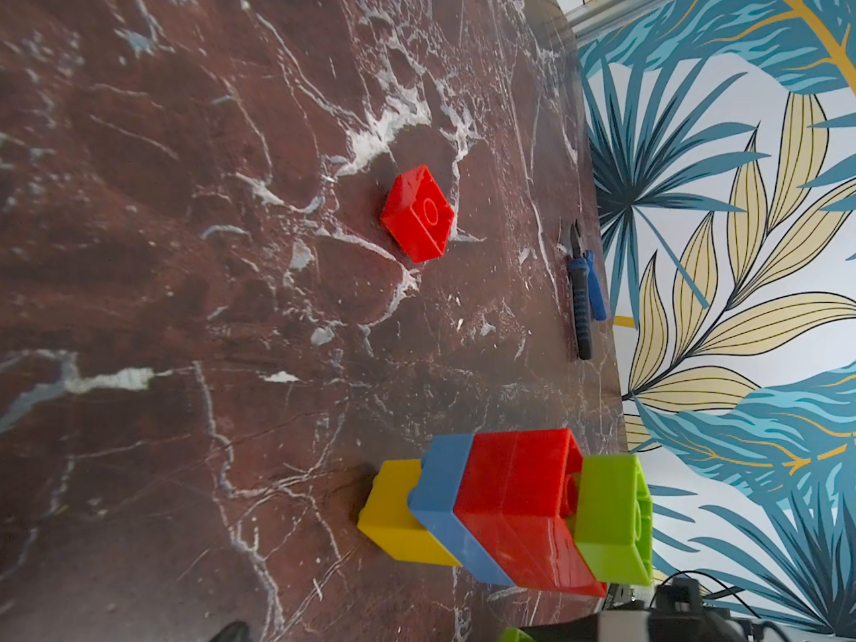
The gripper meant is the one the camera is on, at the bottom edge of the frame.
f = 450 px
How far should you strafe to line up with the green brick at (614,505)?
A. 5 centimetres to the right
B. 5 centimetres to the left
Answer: A
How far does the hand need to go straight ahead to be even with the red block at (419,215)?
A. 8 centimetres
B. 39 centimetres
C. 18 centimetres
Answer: C
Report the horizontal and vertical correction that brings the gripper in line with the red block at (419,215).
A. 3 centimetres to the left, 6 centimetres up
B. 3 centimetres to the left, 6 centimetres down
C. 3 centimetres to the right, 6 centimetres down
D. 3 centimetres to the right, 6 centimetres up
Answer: A
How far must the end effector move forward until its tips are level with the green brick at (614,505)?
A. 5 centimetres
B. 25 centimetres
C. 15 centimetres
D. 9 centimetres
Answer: A
